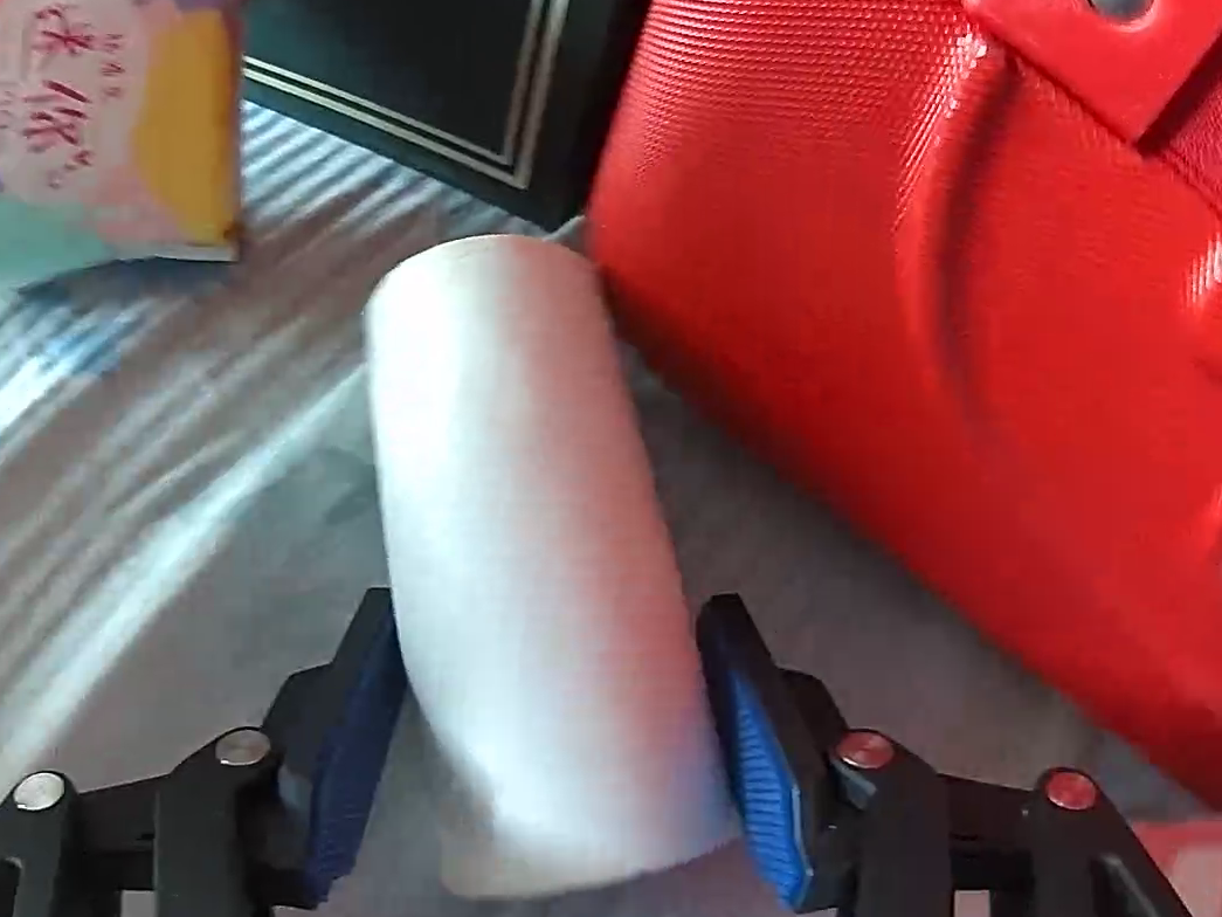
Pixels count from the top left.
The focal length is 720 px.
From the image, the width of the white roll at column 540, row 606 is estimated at 4 cm.
